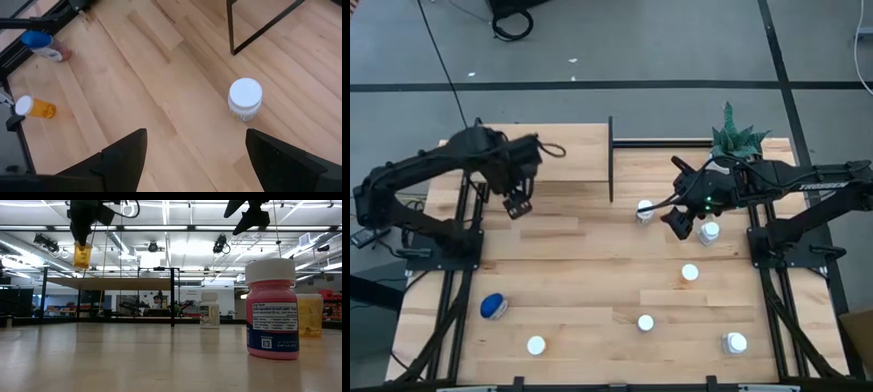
What is the Euclidean distance from the gripper fingertips to the white bottle at 245,100? [centimetres]
16.6 centimetres, roughly.
